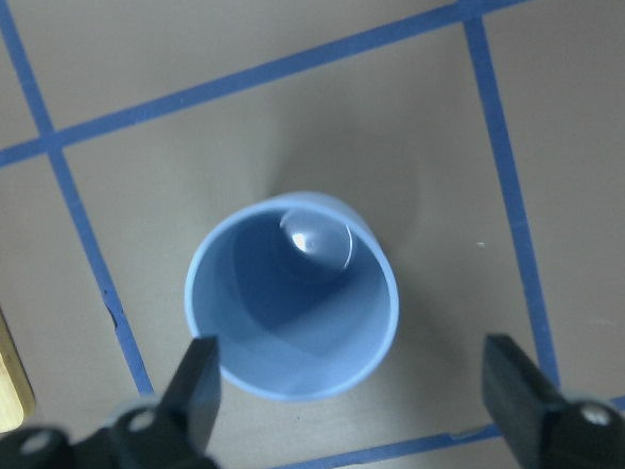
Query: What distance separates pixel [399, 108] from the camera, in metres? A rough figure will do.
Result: Around 0.26 m.
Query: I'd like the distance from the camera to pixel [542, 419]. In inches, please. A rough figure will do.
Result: Depth: 4 in.
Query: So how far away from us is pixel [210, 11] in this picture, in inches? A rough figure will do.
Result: Around 10 in.
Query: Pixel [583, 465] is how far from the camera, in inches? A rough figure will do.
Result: 3 in, roughly.
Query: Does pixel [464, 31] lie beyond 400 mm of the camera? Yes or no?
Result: no
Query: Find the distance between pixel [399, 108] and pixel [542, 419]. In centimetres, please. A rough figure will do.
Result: Around 19 cm.
